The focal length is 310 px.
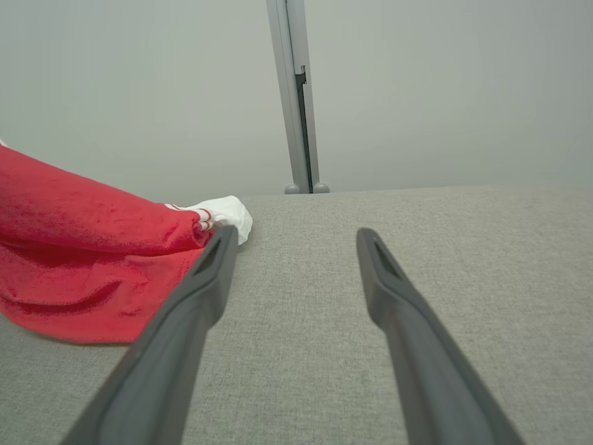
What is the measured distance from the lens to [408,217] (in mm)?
340

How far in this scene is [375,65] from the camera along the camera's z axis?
0.564 metres

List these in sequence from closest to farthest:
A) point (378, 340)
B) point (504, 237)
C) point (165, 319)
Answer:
point (165, 319)
point (378, 340)
point (504, 237)

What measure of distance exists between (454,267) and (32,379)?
13.62 inches

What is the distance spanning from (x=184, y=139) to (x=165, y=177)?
0.126m

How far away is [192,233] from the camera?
0.269 metres

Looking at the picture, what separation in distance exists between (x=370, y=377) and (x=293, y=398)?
1.96 inches

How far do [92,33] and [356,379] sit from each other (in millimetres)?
793

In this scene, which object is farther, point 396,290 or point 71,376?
point 71,376

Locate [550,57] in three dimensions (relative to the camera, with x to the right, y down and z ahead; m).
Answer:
(0.453, -0.295, 0.508)

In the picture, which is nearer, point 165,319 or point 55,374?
point 165,319

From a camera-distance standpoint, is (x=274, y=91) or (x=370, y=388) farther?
(x=274, y=91)

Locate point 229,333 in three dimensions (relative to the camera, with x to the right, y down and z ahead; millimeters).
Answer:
(-51, 84, 229)

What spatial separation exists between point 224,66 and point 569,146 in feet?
2.360

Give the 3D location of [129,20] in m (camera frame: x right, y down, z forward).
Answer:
(-0.332, -0.402, 0.582)

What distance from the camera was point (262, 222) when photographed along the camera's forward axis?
0.364 metres

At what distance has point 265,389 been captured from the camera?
0.190 metres

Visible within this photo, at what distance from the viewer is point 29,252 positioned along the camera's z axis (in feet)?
0.867

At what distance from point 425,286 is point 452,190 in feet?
0.675

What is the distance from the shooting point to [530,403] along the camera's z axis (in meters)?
0.163

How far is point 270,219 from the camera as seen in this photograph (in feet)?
1.206

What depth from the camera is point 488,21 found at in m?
0.497

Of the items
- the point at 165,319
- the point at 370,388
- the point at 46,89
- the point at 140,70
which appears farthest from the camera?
the point at 46,89
